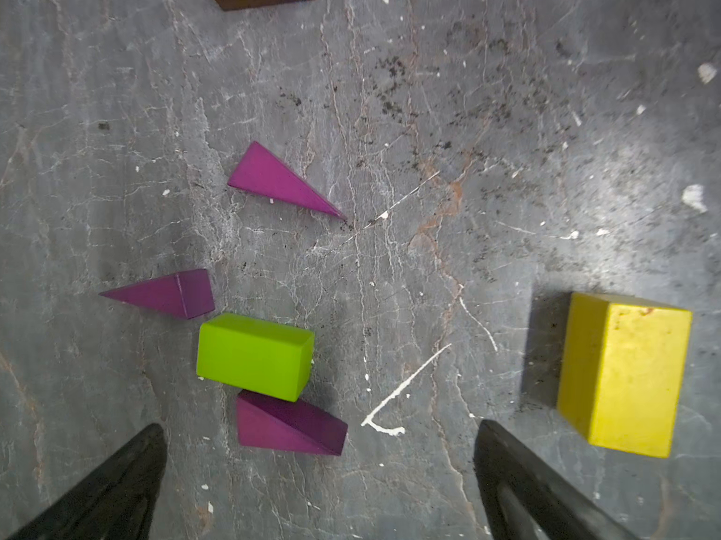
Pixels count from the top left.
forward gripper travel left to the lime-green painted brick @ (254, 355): 68 millimetres.
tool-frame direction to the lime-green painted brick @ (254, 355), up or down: Down.
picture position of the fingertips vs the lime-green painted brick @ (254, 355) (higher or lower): Lower.
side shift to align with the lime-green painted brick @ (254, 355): Left by 36 millimetres.
